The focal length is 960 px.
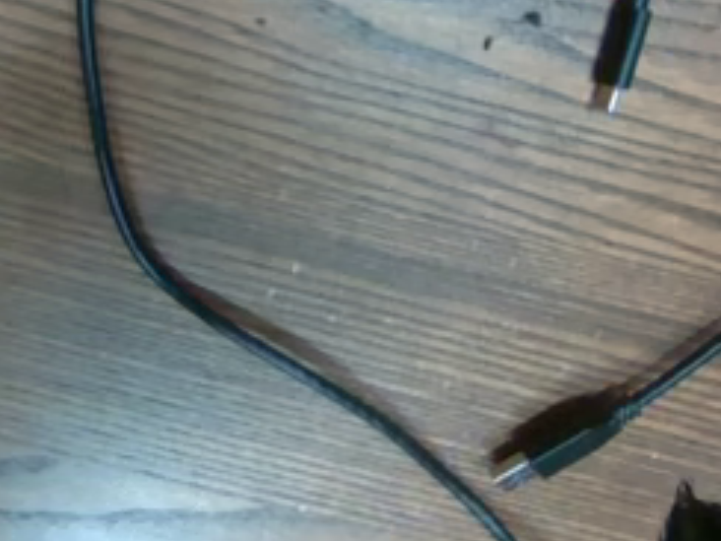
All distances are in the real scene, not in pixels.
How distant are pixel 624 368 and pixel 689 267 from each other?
3.6cm

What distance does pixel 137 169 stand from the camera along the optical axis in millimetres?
278

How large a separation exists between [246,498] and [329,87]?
134mm

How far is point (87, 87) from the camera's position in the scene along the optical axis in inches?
10.54

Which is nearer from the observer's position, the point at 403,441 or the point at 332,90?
the point at 332,90

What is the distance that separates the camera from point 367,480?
316 millimetres

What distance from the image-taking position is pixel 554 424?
317 millimetres

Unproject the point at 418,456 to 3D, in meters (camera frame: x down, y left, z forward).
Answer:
(0.058, -0.017, 0.314)

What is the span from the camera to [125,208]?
279 mm

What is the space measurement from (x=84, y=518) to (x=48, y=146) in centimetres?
12.3

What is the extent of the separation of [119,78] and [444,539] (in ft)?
0.592

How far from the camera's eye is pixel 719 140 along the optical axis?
0.978 feet

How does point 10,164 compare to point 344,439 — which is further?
point 344,439

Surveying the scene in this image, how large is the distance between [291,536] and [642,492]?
0.371ft

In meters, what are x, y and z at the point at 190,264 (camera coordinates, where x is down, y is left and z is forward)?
(-0.002, 0.052, 0.288)

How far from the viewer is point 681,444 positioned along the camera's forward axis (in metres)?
0.325

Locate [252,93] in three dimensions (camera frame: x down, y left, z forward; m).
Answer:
(-0.052, 0.032, 0.276)

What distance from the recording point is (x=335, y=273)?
29.5 cm

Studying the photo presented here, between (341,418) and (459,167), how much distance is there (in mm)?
87

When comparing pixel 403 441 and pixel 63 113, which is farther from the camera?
pixel 403 441

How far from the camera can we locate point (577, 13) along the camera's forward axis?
28.2cm
